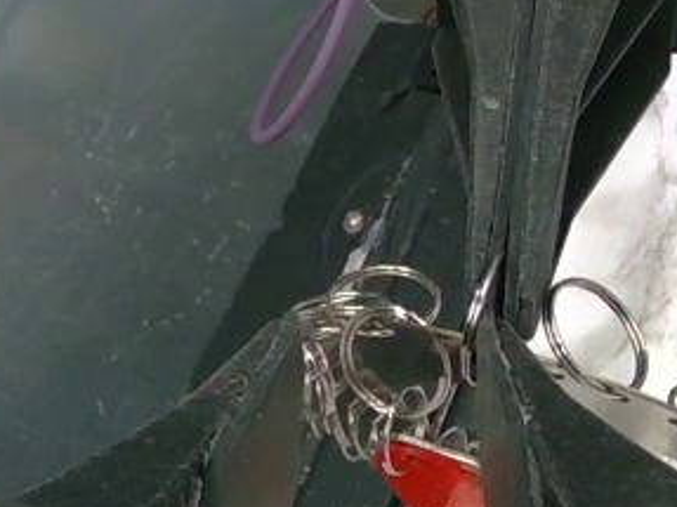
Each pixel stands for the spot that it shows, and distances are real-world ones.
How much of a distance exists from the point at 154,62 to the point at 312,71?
12.9cm

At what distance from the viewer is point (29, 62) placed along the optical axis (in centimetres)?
67.4

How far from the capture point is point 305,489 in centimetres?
40.3

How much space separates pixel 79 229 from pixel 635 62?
42.9 cm

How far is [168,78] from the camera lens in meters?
0.59

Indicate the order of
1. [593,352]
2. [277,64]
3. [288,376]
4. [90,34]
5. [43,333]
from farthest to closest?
[90,34] → [277,64] → [43,333] → [593,352] → [288,376]

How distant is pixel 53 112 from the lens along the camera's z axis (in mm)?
630

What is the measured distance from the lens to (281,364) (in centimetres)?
13.4

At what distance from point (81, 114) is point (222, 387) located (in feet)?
1.74

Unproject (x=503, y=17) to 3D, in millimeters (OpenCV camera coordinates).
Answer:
(26, -38, 145)

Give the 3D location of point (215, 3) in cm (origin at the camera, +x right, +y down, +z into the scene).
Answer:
(-8.0, -16.5, 61.7)

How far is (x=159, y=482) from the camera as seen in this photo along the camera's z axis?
3.48 inches

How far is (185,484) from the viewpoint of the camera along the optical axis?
0.09 m

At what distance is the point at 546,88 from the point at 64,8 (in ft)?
2.03

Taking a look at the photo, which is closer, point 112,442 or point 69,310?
point 112,442

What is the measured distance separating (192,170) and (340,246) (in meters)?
0.12

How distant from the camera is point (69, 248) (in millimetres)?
549

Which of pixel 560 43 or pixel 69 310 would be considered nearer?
pixel 560 43

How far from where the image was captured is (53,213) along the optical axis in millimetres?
573

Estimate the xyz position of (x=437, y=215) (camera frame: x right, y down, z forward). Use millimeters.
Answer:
(48, -18, 447)

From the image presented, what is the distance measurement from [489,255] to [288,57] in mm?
424

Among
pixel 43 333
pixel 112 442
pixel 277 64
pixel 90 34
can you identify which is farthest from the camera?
pixel 90 34

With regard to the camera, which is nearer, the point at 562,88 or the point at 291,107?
the point at 562,88
